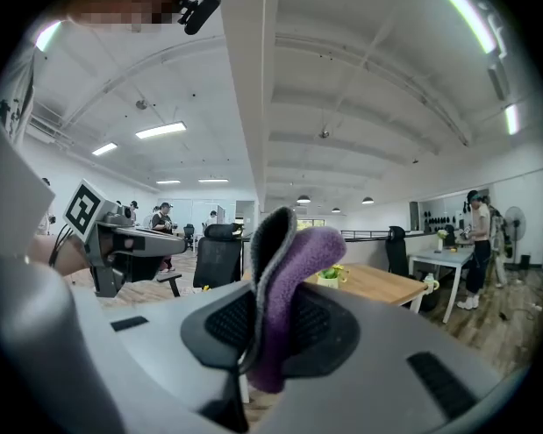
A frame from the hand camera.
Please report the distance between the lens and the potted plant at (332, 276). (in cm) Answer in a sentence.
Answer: Relative to the camera, the potted plant at (332, 276) sits at a depth of 71.8 centimetres.
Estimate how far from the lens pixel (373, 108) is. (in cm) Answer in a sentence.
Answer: From where the picture was taken, pixel (373, 108) is about 187.8 centimetres away.
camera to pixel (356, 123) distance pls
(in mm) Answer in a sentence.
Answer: From where the picture was taken, pixel (356, 123) is about 2452 millimetres away.
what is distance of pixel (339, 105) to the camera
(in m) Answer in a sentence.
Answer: The camera sees pixel (339, 105) at a depth of 2.045 metres.
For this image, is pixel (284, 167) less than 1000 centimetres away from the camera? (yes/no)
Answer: yes
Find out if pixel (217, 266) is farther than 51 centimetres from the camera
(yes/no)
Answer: yes
